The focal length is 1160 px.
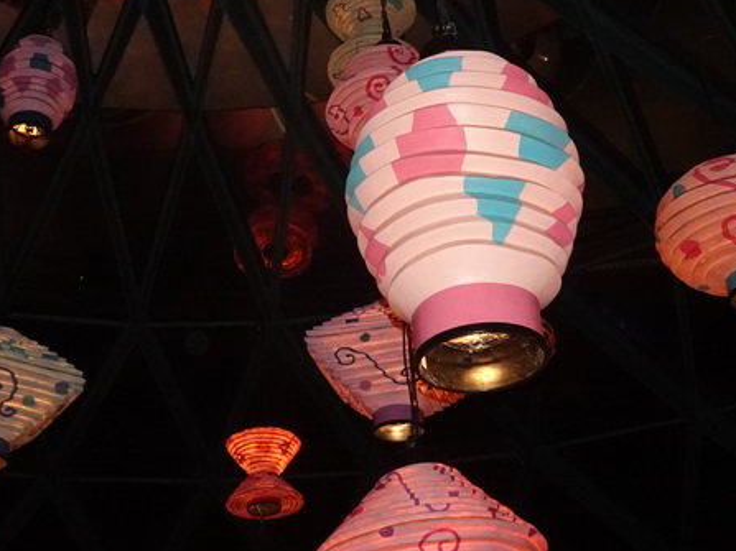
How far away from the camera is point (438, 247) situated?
3230 mm

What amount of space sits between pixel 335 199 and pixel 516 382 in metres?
9.00

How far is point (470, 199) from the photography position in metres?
3.24

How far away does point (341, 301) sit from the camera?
13.3 metres

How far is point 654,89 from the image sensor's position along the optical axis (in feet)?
38.3

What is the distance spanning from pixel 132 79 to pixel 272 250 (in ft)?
7.73

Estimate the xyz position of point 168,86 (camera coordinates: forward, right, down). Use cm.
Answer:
(1221, -214, -203)

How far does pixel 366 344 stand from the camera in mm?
6829

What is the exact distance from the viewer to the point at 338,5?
8805 millimetres

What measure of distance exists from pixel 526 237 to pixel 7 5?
31.5ft

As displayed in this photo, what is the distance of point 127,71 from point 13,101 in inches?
124

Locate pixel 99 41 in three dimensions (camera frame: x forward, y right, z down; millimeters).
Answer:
(11729, -2777, -2421)

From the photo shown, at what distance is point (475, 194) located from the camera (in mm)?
3245

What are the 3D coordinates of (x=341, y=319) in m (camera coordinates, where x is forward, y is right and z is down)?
(6.93, -0.16, 0.26)

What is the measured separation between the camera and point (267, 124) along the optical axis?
12772 millimetres

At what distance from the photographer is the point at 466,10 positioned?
35.0 feet

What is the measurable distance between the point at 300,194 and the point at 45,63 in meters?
4.43

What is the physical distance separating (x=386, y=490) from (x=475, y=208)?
2.16 meters
